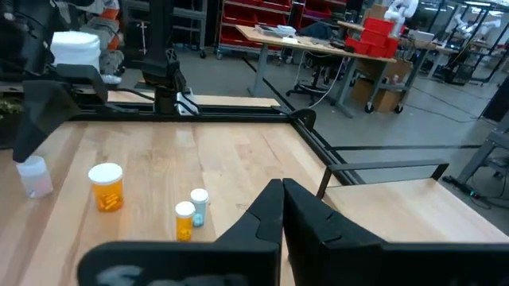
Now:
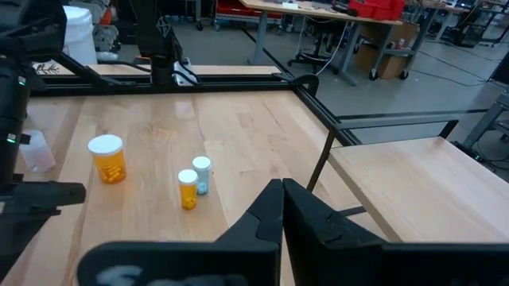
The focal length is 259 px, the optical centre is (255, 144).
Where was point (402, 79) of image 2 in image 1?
[396, 113]
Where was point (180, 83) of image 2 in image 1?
[181, 112]
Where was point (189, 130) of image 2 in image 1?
[188, 160]
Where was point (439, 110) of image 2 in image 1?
[433, 144]
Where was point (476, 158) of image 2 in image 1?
[471, 194]
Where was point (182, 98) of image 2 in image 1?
[183, 127]
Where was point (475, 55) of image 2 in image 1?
[466, 93]
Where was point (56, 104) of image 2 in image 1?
[59, 128]
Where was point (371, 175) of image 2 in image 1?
[364, 216]
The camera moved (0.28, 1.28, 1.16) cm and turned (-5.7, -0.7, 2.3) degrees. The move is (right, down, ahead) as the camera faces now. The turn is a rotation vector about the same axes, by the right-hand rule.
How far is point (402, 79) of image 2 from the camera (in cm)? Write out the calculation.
In image 1: (396, 113)
Lens distortion: small
With the camera's turn undone = (396, 113) rotated by (5.7, 0.7, -2.3) degrees = (401, 80)
Shift in x = 401 - 402 = -1 px, too small to triangulate
Depth by eye ≈ 354.5 cm
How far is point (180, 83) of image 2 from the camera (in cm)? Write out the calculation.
In image 1: (181, 112)
Lens distortion: small
With the camera's turn undone = (181, 112) rotated by (5.7, 0.7, -2.3) degrees = (181, 89)
Shift in y = 89 - 83 = 6 px, too small to triangulate
Depth by eye ≈ 65.8 cm
